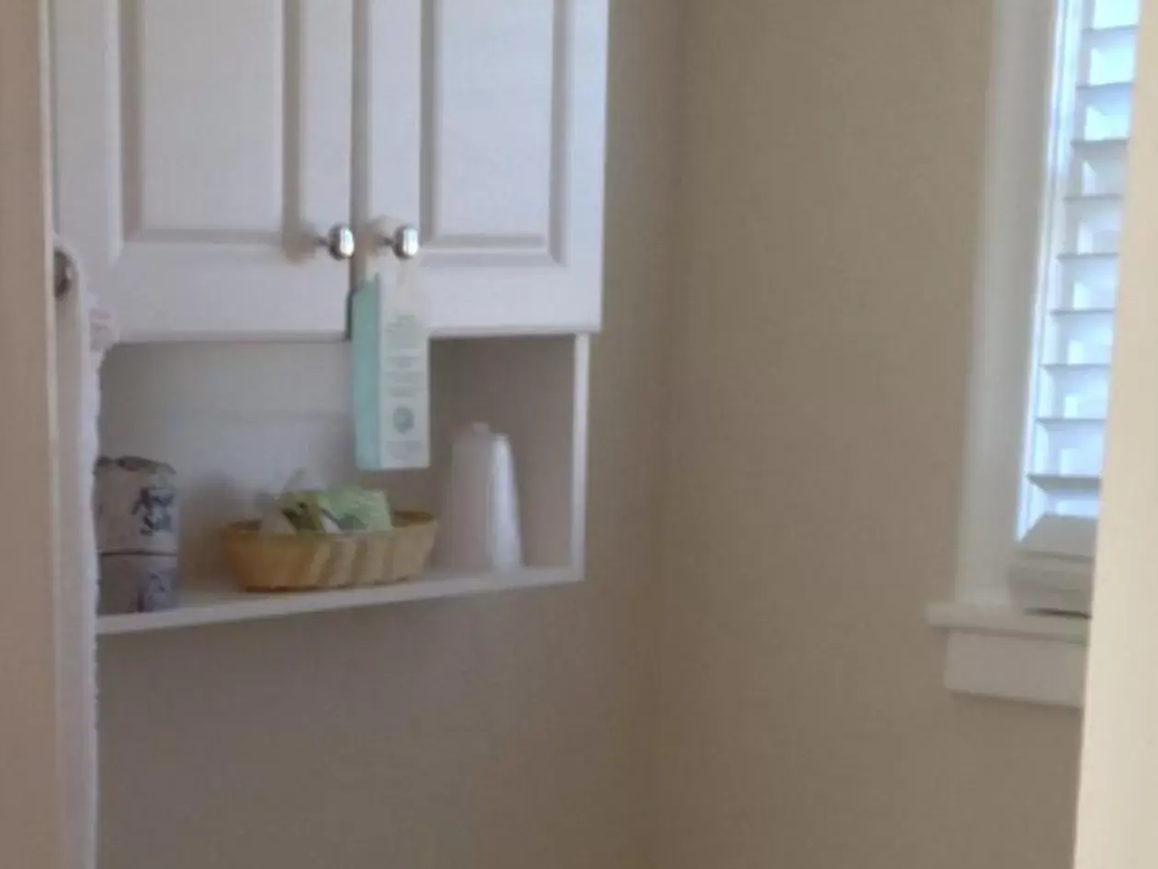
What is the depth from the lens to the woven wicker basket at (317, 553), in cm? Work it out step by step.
Opposite edges: (225, 560), (434, 548)
Real span across the line of sight: about 17.2 cm
Span in the image = sqrt((434 - 225)^2 + (560 - 548)^2) = 209 px
Focal length: about 2360 px
Depth = focal length * real span / span in the image = 2360 * 17.2 / 209 = 194.2 cm
